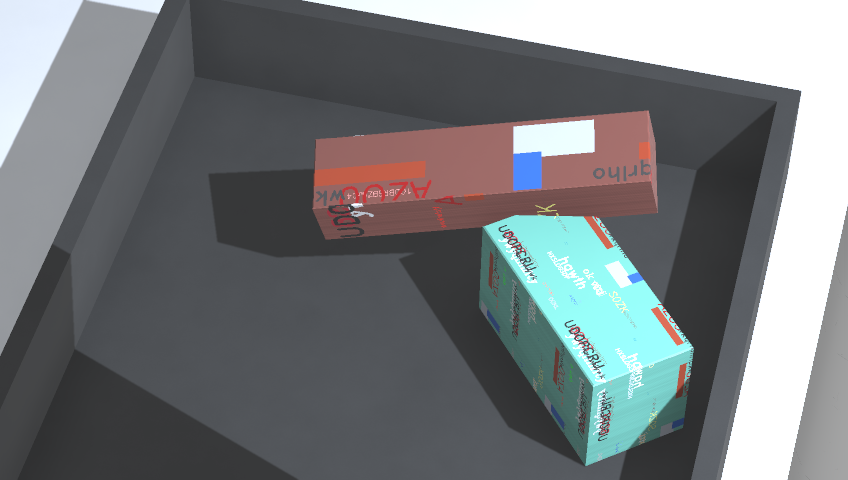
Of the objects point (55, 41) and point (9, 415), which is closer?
point (9, 415)

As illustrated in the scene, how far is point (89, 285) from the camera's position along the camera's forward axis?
1.60 m

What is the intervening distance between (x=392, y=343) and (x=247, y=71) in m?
0.24

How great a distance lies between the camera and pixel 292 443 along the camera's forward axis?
60.99 inches

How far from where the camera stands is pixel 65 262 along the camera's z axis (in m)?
1.54

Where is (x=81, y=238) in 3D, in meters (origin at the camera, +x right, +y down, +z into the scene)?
(-0.199, -0.001, 1.564)

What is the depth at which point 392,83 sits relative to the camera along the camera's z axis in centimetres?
171.1

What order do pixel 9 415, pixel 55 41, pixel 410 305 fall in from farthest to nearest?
pixel 55 41, pixel 410 305, pixel 9 415

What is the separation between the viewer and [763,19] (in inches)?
70.94

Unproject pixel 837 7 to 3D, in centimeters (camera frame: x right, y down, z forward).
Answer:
(27.8, -15.6, 181.1)

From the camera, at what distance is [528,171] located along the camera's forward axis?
1.55 m

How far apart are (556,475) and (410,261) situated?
183 mm

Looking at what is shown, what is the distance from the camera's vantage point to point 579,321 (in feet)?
4.98

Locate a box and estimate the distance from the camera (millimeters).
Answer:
(485, 174), 1559 millimeters

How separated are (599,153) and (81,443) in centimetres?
34.1

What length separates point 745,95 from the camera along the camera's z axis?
164.4 cm

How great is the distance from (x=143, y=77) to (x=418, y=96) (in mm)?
181

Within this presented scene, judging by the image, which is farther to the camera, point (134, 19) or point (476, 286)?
point (134, 19)
